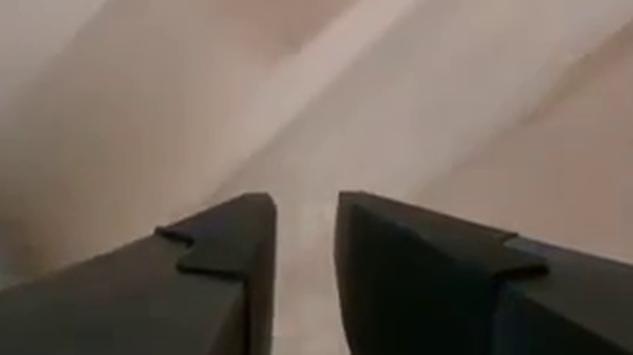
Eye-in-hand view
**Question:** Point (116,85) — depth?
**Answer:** 8.2 in

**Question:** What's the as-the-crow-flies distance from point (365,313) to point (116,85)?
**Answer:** 5.3 in

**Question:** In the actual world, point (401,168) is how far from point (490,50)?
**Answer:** 1.4 in

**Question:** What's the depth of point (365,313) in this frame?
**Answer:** 3.8 in

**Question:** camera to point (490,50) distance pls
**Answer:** 6.9 in

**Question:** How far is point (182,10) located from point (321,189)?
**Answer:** 2.4 in

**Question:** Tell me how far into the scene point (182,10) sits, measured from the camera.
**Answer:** 7.8 in

